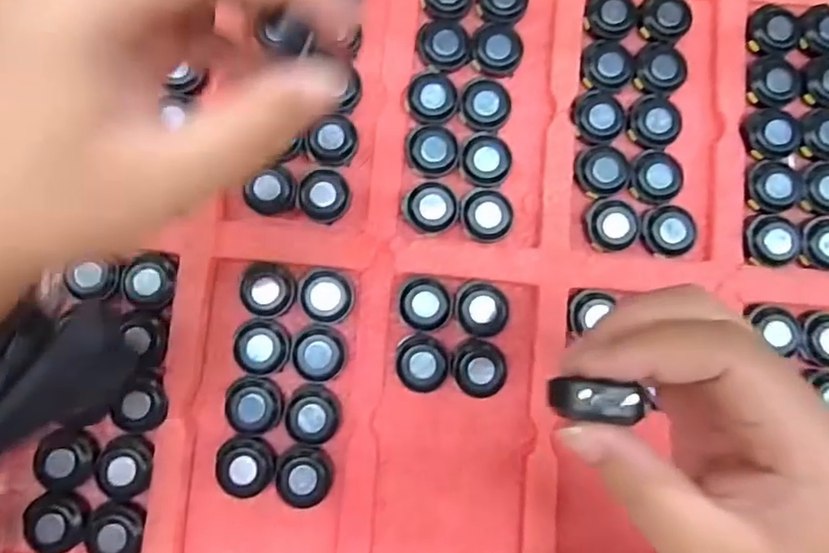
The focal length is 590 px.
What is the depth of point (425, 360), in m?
0.312
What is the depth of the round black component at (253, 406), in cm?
31.0
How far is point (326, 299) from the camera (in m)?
0.316
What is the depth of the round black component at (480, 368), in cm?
31.8
